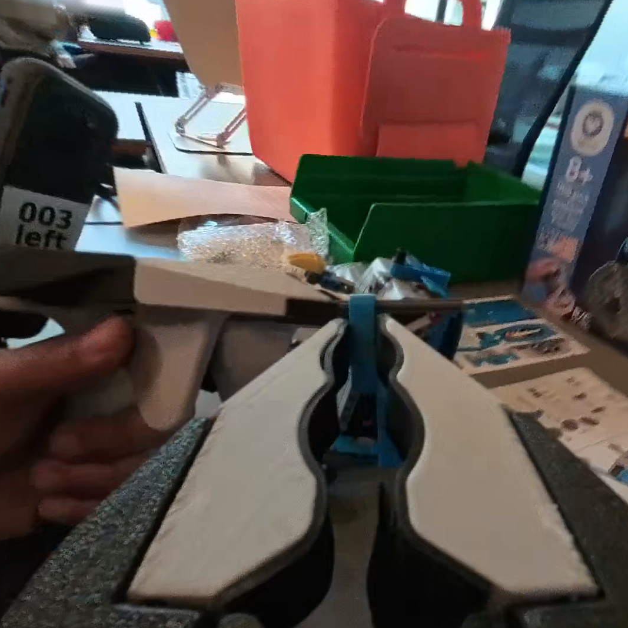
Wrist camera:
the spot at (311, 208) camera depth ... 63.7 cm
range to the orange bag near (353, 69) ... 65.6 cm
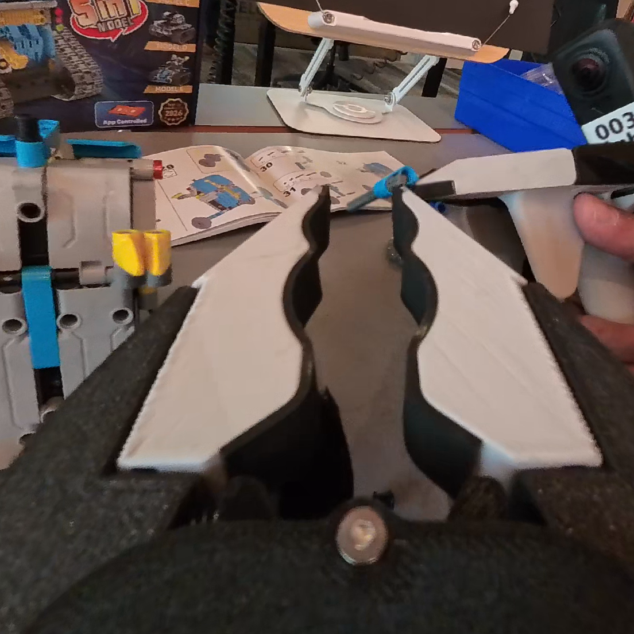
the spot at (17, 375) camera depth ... 18.1 cm
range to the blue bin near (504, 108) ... 60.6 cm
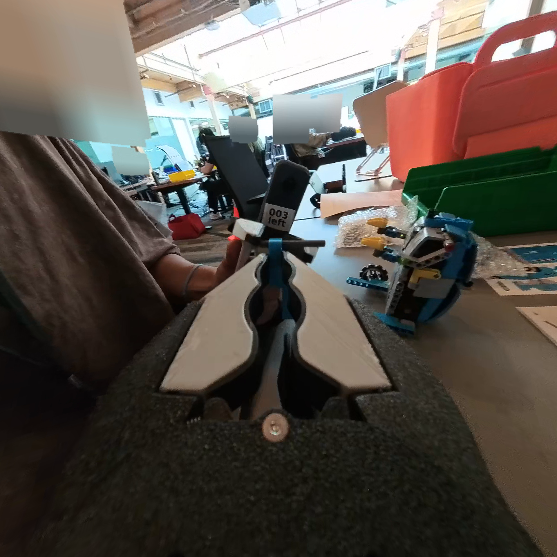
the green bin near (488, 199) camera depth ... 38.0 cm
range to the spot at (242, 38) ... 454.4 cm
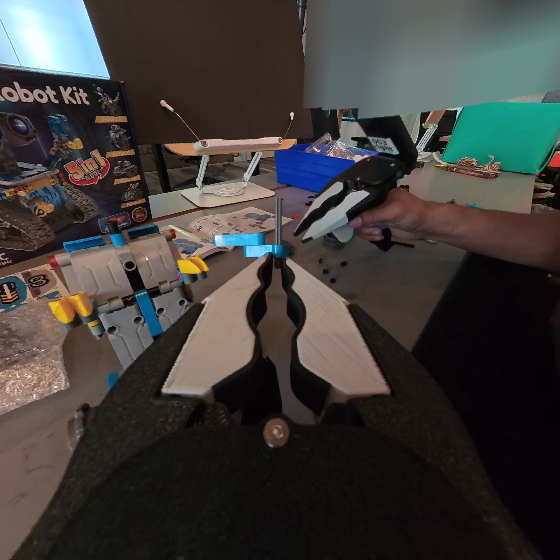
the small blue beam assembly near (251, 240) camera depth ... 15.7 cm
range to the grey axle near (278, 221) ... 14.5 cm
